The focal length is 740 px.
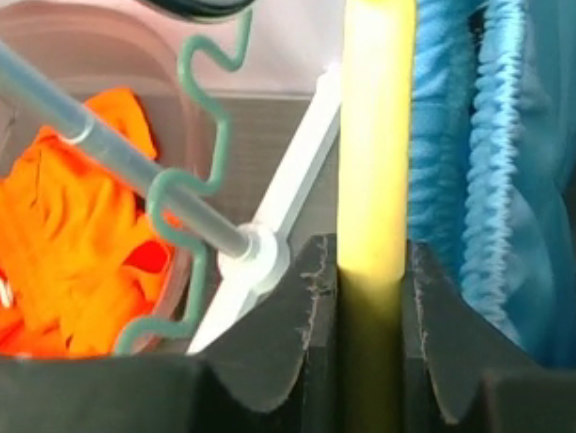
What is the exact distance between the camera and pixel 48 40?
30.57 inches

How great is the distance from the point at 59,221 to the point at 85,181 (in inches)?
1.69

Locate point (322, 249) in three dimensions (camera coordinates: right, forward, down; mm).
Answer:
(7, 135, 6)

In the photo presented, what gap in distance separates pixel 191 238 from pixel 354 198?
0.49 meters

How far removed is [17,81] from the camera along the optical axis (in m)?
0.40

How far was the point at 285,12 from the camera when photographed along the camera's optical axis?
61.2 centimetres

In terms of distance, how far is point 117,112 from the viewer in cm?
76.4

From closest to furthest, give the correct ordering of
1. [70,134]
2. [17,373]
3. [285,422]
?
1. [17,373]
2. [285,422]
3. [70,134]

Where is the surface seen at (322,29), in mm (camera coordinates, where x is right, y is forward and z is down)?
(30, 620, -159)

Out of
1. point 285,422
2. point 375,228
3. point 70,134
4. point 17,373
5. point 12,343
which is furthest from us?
point 12,343

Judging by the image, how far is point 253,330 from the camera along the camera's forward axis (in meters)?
0.10

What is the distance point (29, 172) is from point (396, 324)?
69.0cm

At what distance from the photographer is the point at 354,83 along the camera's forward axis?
11.5cm

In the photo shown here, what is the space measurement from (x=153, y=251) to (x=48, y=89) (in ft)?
0.69

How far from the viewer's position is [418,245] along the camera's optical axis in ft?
0.45

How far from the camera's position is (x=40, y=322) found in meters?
0.68

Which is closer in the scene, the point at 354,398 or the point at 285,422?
the point at 285,422

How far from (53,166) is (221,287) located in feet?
0.70

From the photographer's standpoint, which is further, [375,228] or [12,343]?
[12,343]

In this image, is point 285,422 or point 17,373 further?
point 285,422

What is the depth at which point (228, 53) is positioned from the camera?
0.70m

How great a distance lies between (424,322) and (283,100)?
0.64m

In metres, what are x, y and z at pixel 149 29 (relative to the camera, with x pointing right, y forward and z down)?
(-0.122, 0.669, -0.167)
